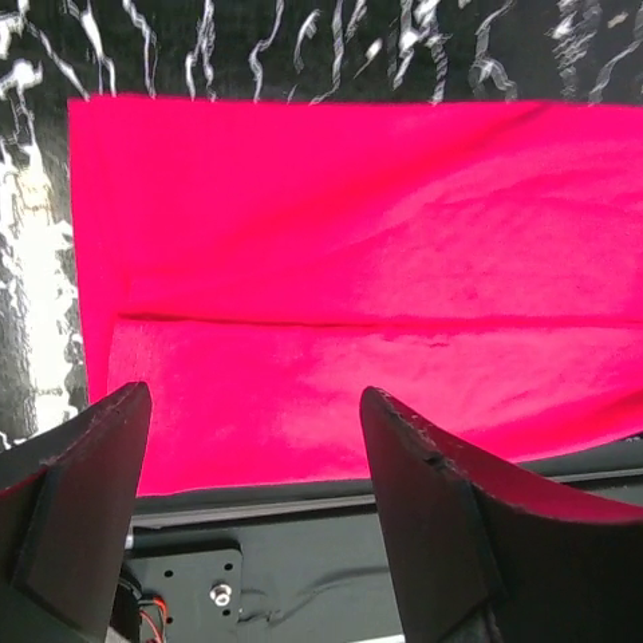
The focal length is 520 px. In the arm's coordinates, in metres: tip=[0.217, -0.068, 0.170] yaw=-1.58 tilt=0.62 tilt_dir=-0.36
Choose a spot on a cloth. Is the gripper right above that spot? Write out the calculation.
Cloth: pixel (476, 260)
Going straight down, the gripper lands at: (192, 283)
Offset right in the image ≈ 0.181 m
Offset up in the image ≈ 0.008 m
Image right, in the arm's axes = (cos(yaw), sin(yaw)) = (cos(-1.58), sin(-1.58)) = (-0.009, -1.000)
Image up, in the arm's axes = (-sin(yaw), cos(yaw)) = (1.000, -0.009)
Move = offset right × image right + offset up × image up = 0.181 × (-0.009, -1.000) + 0.008 × (1.000, -0.009) = (0.006, -0.181) m
Target = tip + move = (0.217, -0.068) + (0.006, -0.181) = (0.223, -0.249) m
Length of the move = √(0.006² + (-0.181)²) = 0.181 m
Lined up (within 0.02 m)? 0.181 ≥ 0.02, so no
